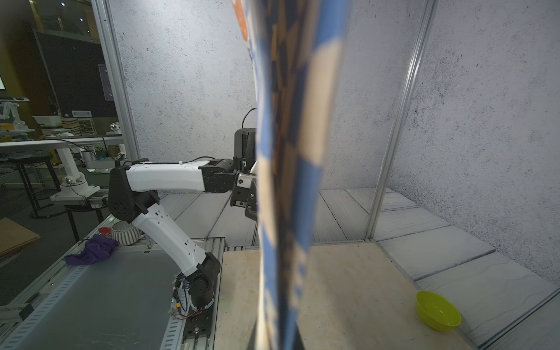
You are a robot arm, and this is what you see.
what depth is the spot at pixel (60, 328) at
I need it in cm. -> 50.7 centimeters
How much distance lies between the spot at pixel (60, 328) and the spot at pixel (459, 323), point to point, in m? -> 1.050 meters
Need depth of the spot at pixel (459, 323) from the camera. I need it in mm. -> 517 millimeters
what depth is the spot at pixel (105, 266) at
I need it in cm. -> 68.4 centimeters
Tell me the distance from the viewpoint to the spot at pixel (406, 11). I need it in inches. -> 24.9 inches
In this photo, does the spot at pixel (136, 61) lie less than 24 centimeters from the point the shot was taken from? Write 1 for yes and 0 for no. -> 0
